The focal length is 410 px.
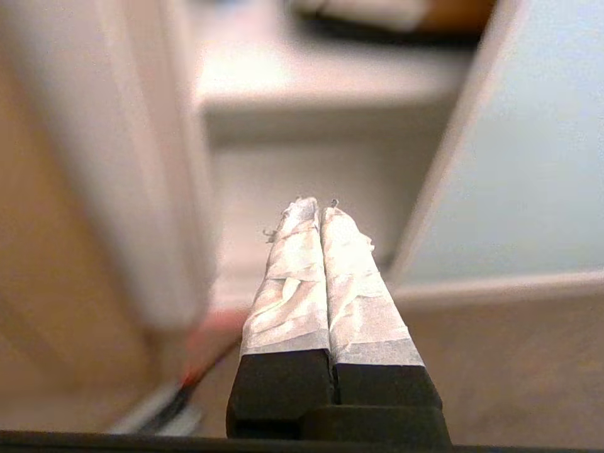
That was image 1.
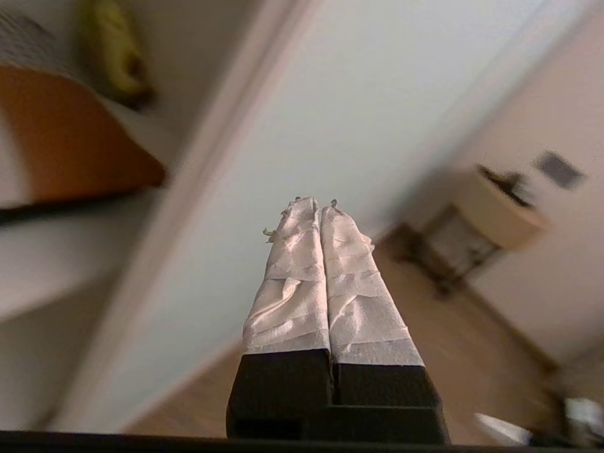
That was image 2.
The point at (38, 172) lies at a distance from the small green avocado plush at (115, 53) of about 40.7 cm.
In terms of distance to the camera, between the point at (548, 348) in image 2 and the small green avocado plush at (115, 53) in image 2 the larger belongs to the point at (548, 348) in image 2.
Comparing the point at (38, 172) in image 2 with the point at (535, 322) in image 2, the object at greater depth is the point at (535, 322) in image 2.
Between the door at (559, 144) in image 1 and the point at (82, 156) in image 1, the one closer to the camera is the point at (82, 156) in image 1.
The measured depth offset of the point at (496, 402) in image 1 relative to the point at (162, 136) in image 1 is 37.3 cm.
